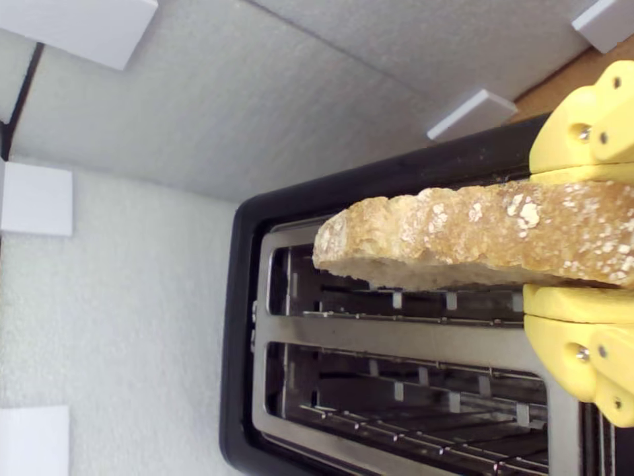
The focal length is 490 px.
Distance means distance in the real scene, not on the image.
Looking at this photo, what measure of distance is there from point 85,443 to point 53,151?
31.0 centimetres

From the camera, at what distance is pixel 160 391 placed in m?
0.513

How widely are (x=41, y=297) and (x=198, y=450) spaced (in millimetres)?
231

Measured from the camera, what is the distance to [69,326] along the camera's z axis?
18.80 inches

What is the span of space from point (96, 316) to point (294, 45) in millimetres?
338

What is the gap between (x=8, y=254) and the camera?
465mm

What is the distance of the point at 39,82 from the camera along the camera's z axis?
43.1 centimetres

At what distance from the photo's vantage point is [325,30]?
1.423 ft

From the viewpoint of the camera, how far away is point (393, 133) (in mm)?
572

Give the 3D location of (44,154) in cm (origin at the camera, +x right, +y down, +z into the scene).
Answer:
(-30.3, -9.4, 52.1)

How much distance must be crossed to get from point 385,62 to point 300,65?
0.081m

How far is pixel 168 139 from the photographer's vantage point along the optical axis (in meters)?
0.526

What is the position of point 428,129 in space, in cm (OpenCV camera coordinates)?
(12.6, -12.2, 57.5)

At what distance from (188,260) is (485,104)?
0.377 meters

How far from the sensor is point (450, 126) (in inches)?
22.09

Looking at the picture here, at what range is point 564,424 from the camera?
237mm

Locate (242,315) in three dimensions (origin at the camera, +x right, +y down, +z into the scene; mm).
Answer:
(-69, 73, 451)

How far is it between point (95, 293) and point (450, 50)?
16.99 inches

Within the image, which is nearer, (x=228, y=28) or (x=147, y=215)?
(x=228, y=28)
